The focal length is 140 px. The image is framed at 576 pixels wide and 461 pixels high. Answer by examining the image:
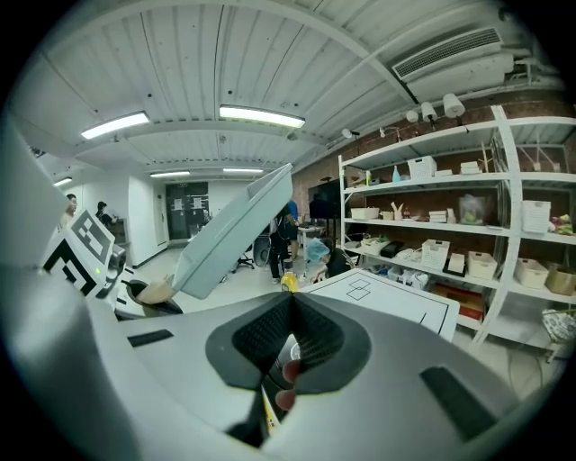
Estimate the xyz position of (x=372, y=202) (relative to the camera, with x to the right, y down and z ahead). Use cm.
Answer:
(137.0, -43.3, 210.1)

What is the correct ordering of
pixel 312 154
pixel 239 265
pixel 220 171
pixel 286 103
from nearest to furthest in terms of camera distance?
1. pixel 286 103
2. pixel 239 265
3. pixel 312 154
4. pixel 220 171

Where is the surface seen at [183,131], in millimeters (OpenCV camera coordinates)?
(-1974, -1741, 1770)

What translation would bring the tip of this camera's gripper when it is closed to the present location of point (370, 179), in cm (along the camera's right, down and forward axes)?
(106.9, -70.1, 152.7)

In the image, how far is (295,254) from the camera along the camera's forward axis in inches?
123.48

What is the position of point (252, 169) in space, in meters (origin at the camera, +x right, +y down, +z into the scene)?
(-1.185, -1.749, 3.840)

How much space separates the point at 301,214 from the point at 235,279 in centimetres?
278.4

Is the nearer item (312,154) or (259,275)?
(259,275)

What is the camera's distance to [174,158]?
289.2 cm

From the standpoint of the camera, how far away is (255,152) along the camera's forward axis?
3.488 meters

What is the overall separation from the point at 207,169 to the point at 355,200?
178.91 inches

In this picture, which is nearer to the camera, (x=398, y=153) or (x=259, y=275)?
(x=398, y=153)

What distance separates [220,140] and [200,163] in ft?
4.975

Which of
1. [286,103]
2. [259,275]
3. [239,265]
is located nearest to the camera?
[286,103]

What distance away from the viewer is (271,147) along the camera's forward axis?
127.95 inches

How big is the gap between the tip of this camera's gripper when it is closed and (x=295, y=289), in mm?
382

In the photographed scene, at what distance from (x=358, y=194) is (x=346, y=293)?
2.202 m

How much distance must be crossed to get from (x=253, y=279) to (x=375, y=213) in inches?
88.20

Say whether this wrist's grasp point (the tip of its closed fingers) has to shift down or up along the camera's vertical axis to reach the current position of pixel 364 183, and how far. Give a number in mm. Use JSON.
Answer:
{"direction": "up", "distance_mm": 688}

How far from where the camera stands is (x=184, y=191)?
4.350 m

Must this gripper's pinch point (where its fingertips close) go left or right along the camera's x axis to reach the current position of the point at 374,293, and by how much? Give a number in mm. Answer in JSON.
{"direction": "right", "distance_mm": 380}

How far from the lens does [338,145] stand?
2.506 meters

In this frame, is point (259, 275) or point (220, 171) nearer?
point (259, 275)

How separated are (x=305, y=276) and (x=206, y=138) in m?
3.556

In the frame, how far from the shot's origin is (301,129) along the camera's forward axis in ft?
8.069

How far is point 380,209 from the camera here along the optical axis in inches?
78.32

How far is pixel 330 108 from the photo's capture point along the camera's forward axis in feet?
5.882
